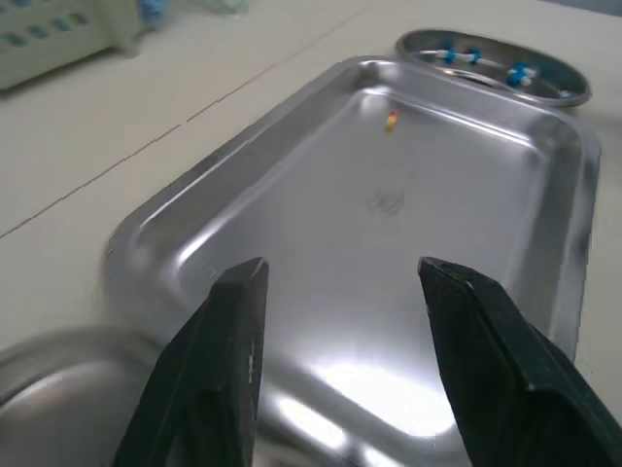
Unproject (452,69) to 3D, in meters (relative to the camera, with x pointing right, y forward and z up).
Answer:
(0.142, 0.389, 0.167)

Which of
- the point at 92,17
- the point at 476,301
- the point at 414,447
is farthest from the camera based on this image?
the point at 92,17

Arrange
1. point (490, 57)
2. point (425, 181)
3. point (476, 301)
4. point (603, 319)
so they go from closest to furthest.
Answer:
1. point (476, 301)
2. point (603, 319)
3. point (425, 181)
4. point (490, 57)

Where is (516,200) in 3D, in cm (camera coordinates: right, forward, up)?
(13.8, 26.0, 2.2)

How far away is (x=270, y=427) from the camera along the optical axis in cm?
12.9

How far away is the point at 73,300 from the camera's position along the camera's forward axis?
0.582 feet

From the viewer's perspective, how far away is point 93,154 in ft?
0.852

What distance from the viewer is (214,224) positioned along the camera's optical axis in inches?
8.61

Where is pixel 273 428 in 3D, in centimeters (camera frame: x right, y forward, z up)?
(-1.4, 12.9, -6.6)

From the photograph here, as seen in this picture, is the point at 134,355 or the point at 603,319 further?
the point at 603,319

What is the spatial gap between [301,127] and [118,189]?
12.9 cm

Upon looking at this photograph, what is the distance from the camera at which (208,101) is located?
319 mm

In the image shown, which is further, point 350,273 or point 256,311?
point 350,273

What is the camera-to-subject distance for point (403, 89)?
1.106 feet

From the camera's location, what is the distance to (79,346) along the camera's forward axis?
14.6 centimetres

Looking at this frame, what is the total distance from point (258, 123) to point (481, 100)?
0.189 meters

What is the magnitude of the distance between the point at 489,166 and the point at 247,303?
25.9 cm

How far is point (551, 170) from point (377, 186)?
133mm

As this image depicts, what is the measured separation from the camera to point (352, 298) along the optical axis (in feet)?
0.649

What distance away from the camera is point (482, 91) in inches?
12.34

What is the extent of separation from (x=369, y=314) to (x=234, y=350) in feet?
0.440

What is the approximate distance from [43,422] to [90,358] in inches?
0.99

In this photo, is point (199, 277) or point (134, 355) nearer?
point (134, 355)
